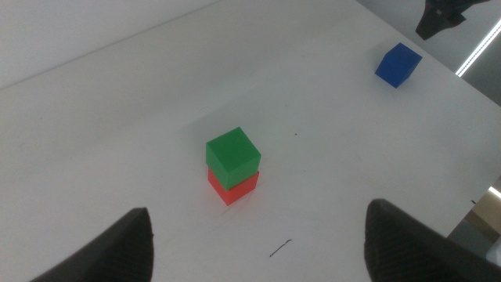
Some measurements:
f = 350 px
(1) tool tip to the green cube, distance please
I need it in millimetres.
Solution: 319 millimeters
